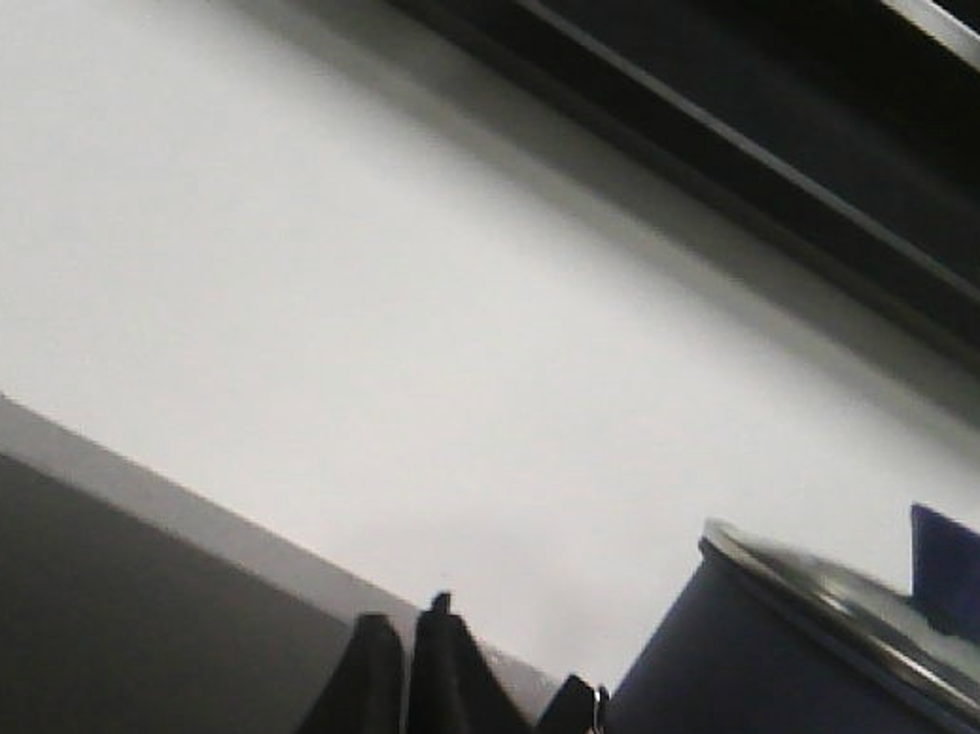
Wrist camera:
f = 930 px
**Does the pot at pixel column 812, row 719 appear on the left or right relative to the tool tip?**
Right

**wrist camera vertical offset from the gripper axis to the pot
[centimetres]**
11.0 cm down

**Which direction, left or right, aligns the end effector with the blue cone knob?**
Right

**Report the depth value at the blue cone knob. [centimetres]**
31.8 cm

